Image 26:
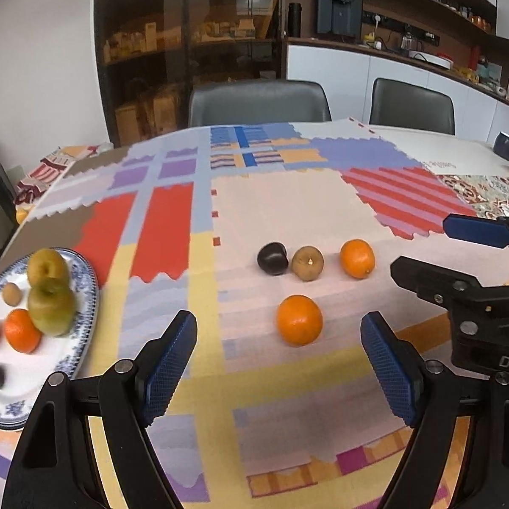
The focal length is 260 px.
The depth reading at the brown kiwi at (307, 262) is 20.9 centimeters.
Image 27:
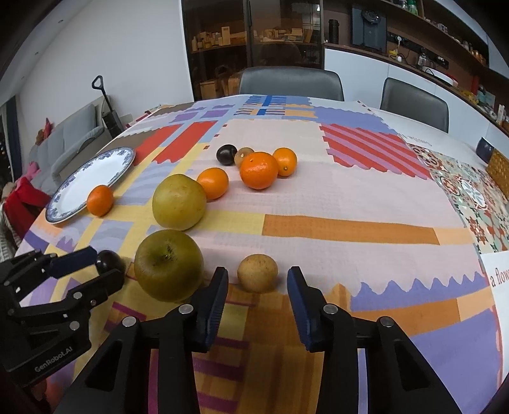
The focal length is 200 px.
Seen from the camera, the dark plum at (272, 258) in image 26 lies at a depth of 21.6 centimeters.
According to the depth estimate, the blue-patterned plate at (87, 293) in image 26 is 18.4 centimeters from the camera.
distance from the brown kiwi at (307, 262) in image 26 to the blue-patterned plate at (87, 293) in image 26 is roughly 19.8 centimeters
